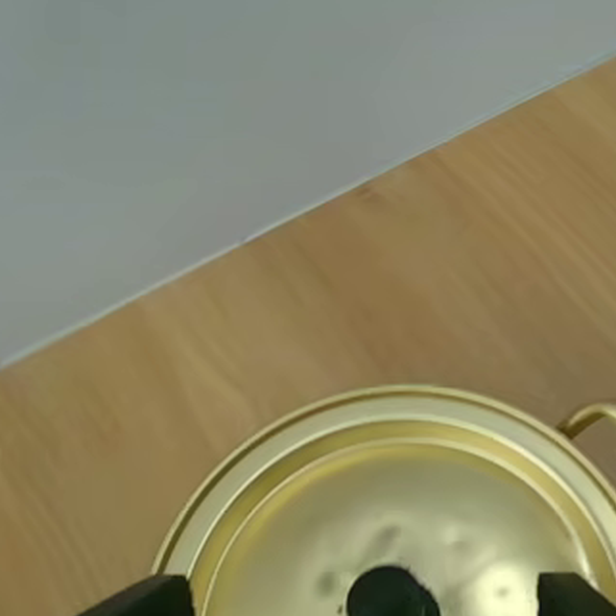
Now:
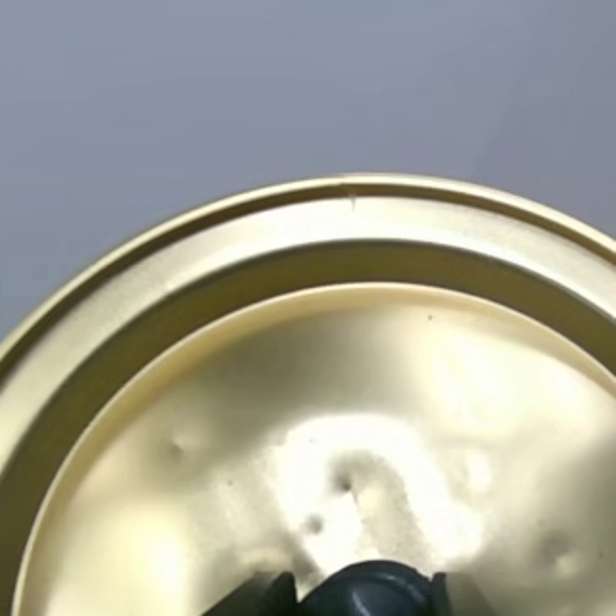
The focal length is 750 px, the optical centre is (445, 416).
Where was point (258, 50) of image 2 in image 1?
out of view
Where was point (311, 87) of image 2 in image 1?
out of view
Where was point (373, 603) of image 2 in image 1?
moved
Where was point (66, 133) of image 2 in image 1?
out of view
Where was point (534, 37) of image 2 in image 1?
out of view
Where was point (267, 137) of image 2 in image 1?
out of view
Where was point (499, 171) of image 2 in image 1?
out of view
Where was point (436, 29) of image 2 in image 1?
out of view
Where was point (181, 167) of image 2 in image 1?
out of view
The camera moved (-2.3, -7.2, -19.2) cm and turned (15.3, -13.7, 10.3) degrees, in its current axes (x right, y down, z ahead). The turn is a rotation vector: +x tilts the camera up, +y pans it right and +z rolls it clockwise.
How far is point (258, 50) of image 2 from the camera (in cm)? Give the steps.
Match in image 1: out of view, so can't triangulate
Depth by eye ≈ 33.4 cm
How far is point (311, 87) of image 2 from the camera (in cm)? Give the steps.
Match in image 1: out of view, so can't triangulate
Depth by eye ≈ 35.6 cm
